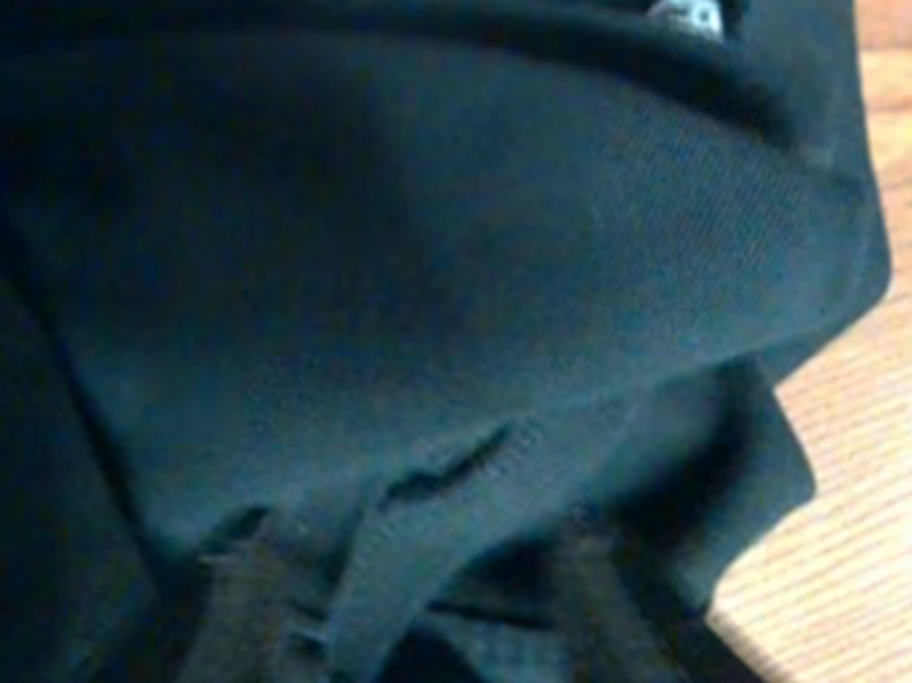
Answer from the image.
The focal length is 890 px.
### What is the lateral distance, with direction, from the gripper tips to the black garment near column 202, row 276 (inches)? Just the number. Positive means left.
1.2

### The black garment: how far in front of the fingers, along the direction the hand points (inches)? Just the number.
1.5

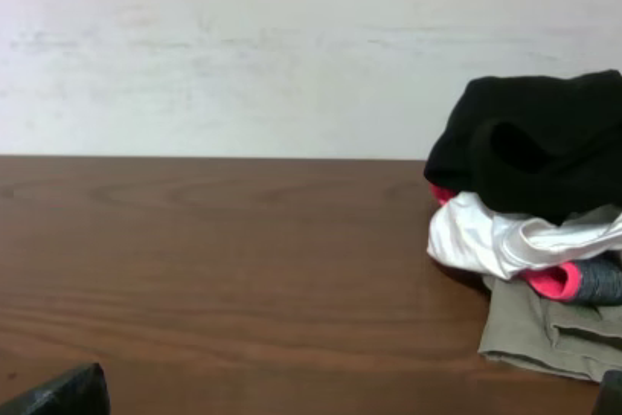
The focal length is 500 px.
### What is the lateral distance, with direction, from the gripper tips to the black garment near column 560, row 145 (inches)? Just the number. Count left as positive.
-5.1

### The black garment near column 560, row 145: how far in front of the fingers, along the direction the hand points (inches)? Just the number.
9.2

